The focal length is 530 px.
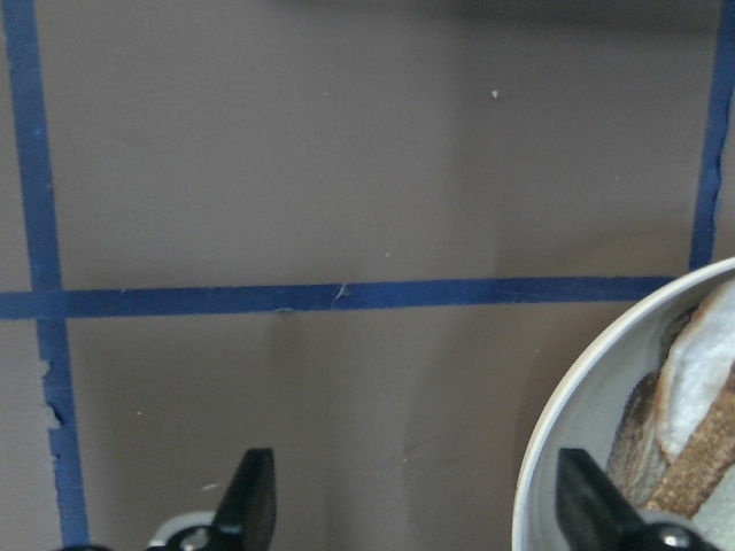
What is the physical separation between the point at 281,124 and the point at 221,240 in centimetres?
4.5

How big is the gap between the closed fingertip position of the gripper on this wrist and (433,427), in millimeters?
50

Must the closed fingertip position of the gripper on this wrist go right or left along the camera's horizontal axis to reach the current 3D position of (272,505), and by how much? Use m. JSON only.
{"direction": "left", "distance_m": 0.039}

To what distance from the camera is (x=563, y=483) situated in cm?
14.2

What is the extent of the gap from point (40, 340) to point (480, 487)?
0.175 m

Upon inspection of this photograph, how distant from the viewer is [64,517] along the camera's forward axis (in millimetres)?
200

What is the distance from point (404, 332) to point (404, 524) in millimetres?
81

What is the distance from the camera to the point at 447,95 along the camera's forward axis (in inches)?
7.25

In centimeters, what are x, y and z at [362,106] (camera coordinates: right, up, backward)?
(-0.3, 5.9, -18.2)

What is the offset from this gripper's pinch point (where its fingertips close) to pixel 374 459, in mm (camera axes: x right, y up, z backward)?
(-11, -14, -49)

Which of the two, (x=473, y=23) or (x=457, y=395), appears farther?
(x=457, y=395)

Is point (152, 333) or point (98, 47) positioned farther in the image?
point (152, 333)

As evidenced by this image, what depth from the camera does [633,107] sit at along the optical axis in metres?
0.192

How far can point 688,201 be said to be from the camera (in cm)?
20.2

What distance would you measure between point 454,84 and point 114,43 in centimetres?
11.2

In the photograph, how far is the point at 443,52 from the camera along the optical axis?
18.1 cm

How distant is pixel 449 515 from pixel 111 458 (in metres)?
0.133

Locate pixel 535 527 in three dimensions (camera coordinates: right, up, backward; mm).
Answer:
(64, -96, -205)

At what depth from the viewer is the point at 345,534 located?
0.214m

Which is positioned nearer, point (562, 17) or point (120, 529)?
point (562, 17)

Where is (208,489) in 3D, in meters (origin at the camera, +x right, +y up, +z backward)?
(-0.062, -0.081, -0.204)

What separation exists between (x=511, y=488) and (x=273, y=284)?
128mm

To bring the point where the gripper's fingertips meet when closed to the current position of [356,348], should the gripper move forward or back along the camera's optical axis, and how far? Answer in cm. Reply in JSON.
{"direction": "forward", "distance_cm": 3.9}

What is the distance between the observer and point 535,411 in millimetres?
212

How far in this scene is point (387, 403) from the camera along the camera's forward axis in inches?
8.07
